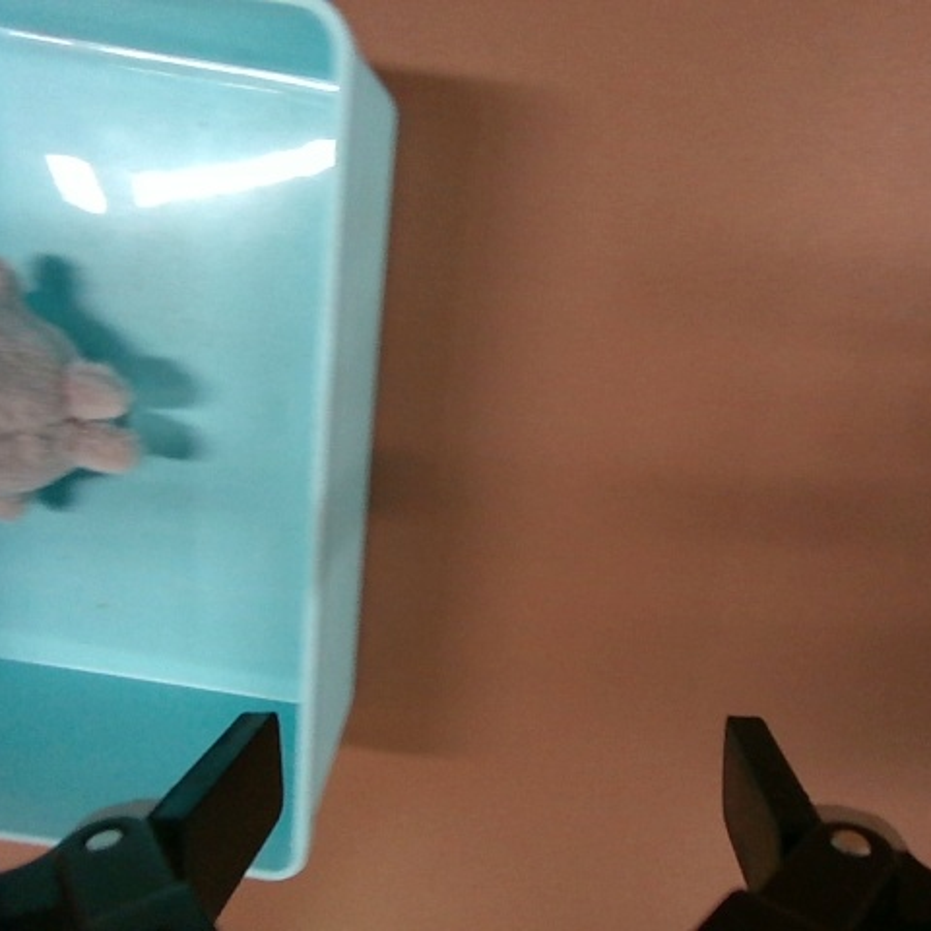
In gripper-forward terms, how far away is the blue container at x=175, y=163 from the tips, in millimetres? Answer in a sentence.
The remaining forward travel before the fingers are even with the blue container at x=175, y=163 is 164 mm.

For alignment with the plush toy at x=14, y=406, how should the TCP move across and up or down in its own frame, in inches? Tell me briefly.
You'd move 8 in left and 3 in up.

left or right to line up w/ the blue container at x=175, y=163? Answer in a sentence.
Aligning the TCP with the blue container at x=175, y=163 requires a shift to the left.

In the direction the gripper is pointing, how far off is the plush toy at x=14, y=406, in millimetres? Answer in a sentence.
The forward distance from the fingertips along the gripper's pointing direction to the plush toy at x=14, y=406 is 133 mm.

